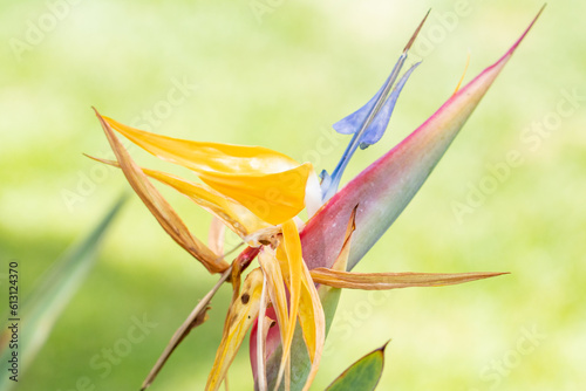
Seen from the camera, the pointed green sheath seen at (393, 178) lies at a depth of 476 mm.
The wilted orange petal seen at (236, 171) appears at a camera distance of 453 mm.
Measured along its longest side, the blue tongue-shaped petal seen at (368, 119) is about 91 mm.
